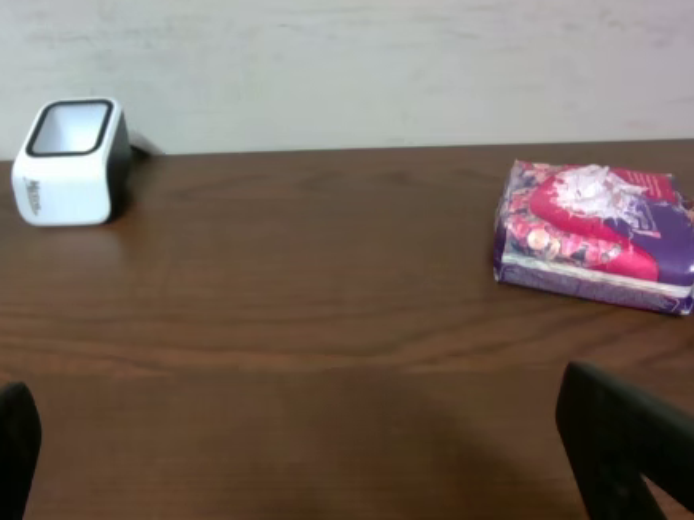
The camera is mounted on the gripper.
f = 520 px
Query: Do you know how far the fingertips are from the white barcode scanner at [72, 164] in centimeters?
Result: 40.9
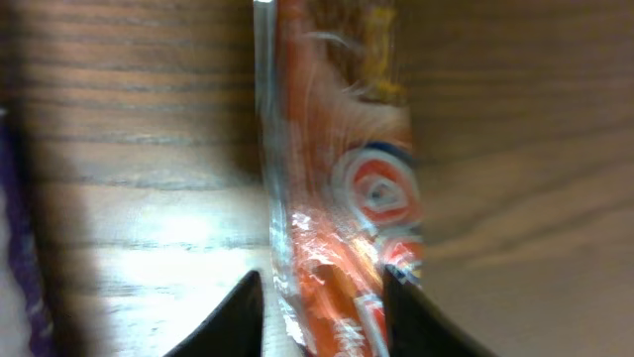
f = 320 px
Query: Do you know how far the fingertips are from the purple packet at [25, 318] in centimeters?
Result: 9.4
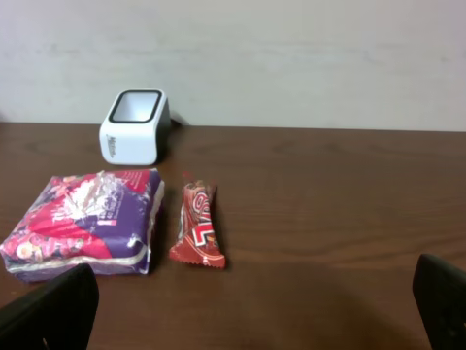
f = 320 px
Query: Do you know how far the fingertips are from the white barcode scanner at [133, 132] in centimeters?
Result: 40.9
